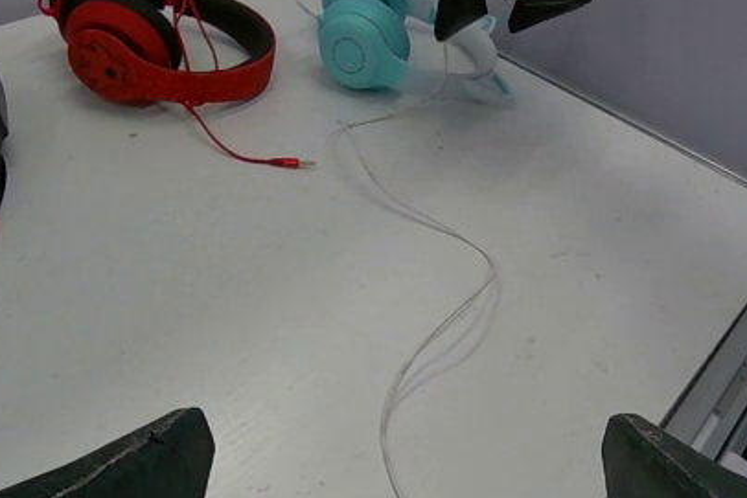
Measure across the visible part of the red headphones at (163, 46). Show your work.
Real span ~ 20.1 cm
Edges: (41, 8), (269, 80)
Span in the image = sqrt((269 - 41)**2 + (80 - 8)**2) = 239 px
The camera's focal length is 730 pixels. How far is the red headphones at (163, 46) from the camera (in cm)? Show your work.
Depth = focal length * real span / span in the image = 730 * 20.1 / 239 = 61.4 cm
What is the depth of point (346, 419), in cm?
45.8
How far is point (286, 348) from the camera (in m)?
0.487
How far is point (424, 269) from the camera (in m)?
0.558
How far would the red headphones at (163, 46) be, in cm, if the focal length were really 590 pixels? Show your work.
Depth = focal length * real span / span in the image = 590 * 20.1 / 239 = 49.6 cm
